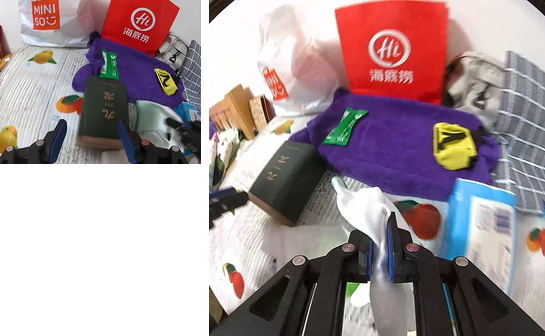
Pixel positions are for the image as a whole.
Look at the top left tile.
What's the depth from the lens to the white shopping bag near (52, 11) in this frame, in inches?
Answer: Looks like 8.1 inches.
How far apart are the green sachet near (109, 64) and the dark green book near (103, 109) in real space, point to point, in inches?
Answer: Around 7.0 inches.
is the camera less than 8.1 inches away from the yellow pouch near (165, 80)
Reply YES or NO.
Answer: NO
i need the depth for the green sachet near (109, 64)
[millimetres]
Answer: The depth is 312 millimetres.
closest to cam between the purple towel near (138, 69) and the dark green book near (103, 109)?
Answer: The dark green book, it seems.
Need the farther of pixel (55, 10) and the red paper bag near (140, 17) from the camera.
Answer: The red paper bag near (140, 17) is farther.
